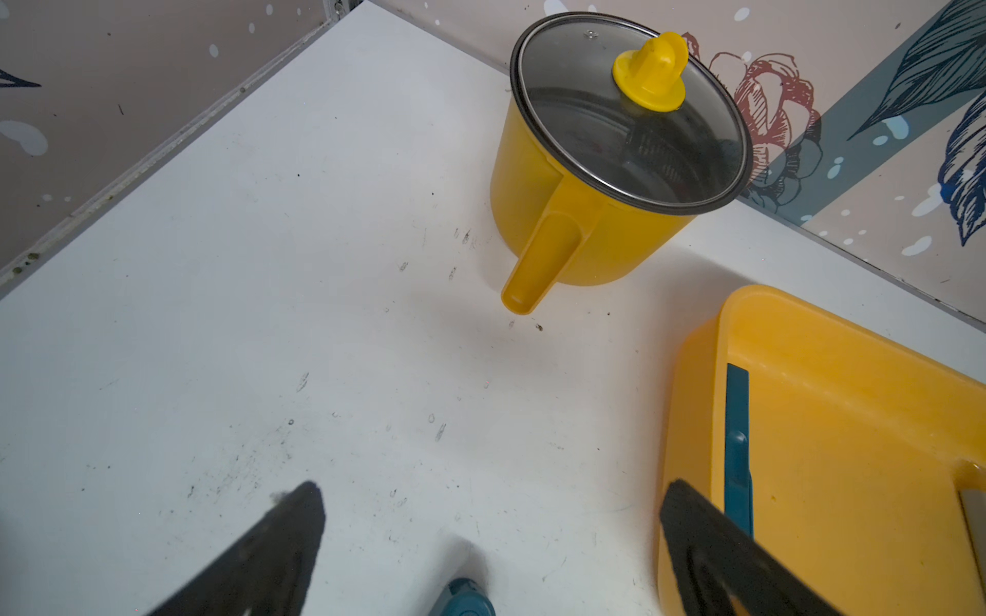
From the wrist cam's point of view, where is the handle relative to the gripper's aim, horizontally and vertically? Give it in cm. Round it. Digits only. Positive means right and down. (3, -1)
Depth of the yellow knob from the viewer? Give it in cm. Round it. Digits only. 20
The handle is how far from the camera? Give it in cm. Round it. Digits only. 22
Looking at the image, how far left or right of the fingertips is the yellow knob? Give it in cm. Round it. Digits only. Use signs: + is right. 9
